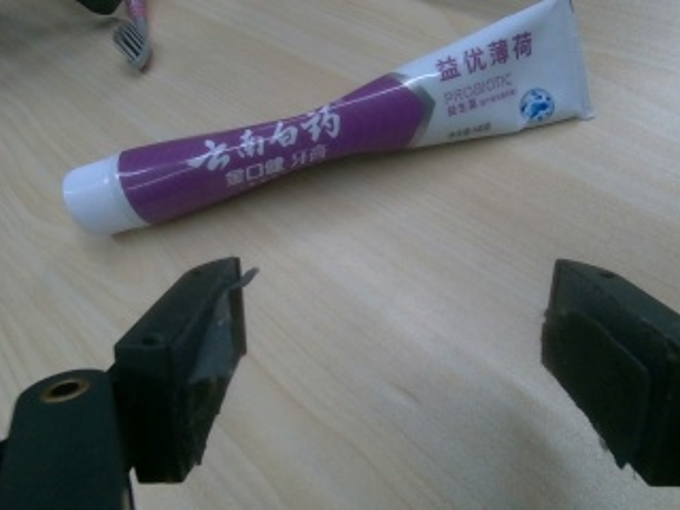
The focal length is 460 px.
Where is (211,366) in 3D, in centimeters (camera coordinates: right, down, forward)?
(-2.2, 1.9, 7.8)

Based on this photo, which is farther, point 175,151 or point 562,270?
point 175,151

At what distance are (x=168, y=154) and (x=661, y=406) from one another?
0.157 metres

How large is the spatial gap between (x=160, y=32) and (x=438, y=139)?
0.197 metres

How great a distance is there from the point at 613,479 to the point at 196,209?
0.516 feet

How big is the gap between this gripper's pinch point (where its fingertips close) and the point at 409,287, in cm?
4.3

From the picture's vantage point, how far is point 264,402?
0.141 meters

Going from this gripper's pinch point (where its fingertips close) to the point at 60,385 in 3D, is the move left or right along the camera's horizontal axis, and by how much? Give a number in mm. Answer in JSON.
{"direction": "left", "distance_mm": 50}

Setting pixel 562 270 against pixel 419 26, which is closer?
pixel 562 270

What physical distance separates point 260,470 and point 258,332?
4.3 centimetres

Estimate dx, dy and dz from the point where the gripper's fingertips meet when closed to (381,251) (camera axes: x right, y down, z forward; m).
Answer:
(0.003, -0.008, 0.050)

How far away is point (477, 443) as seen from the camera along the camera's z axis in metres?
0.124

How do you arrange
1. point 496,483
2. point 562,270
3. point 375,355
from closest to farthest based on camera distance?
1. point 562,270
2. point 496,483
3. point 375,355

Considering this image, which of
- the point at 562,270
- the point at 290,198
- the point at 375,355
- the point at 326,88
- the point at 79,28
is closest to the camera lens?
the point at 562,270

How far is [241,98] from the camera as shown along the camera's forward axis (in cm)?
22.5

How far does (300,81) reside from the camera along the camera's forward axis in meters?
0.224

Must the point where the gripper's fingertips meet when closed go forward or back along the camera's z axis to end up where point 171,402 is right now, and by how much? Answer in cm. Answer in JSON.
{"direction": "back", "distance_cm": 4.7}

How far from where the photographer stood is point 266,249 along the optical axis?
0.173m

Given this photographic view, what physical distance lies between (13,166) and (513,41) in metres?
0.234

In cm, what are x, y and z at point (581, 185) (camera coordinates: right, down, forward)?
(8.6, -2.5, 16.2)

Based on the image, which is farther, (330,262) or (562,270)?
(330,262)

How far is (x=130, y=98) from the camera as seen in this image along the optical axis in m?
0.243

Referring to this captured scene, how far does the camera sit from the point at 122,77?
256 millimetres

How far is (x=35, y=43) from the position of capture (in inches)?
11.66

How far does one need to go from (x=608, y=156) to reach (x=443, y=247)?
72mm

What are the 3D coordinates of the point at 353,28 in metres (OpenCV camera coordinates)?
(0.007, -0.118, 0.240)

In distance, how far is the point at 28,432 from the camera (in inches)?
2.16
